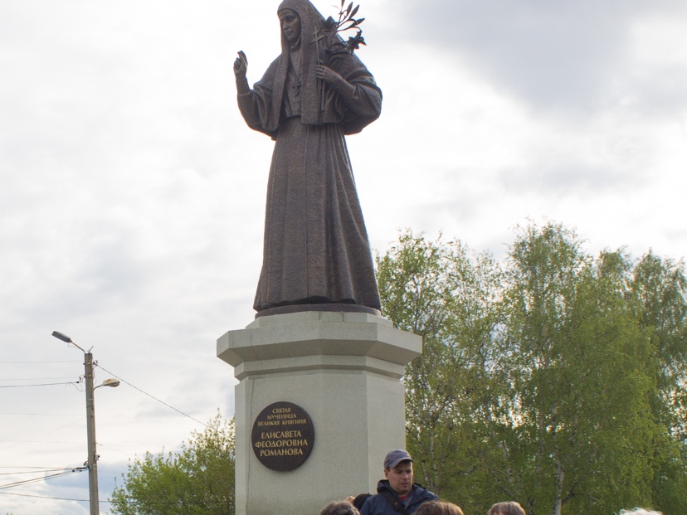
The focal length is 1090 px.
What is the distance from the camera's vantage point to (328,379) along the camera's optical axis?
10.1 metres

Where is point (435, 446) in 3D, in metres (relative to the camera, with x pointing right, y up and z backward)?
(2.63, -5.52, -32.17)

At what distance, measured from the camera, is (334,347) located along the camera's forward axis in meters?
10.2

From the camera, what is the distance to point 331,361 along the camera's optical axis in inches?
401

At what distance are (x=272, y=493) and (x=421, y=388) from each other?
23.0 meters

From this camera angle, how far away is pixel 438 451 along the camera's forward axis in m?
32.1

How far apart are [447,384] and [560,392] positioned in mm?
3126

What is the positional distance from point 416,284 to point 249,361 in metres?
24.1

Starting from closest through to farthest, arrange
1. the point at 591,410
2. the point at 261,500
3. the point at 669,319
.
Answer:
1. the point at 261,500
2. the point at 591,410
3. the point at 669,319

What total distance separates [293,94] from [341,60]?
576mm

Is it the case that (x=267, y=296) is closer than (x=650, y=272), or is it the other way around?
(x=267, y=296)

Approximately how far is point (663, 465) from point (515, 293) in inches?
289

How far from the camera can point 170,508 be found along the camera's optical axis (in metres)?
40.9

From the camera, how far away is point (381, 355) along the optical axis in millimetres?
10479

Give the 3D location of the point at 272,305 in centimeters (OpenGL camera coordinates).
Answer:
(-69, -47, -1069)

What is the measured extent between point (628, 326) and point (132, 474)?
1974 centimetres

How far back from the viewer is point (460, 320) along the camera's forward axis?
33678 millimetres

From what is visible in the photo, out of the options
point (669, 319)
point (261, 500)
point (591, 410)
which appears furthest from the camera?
point (669, 319)

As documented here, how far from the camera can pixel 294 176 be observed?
36.4 ft

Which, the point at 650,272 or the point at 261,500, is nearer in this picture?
the point at 261,500

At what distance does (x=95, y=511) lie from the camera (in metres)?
28.9

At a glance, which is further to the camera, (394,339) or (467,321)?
(467,321)

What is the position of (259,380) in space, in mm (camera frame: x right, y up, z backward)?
(-794, -1164, -10305)
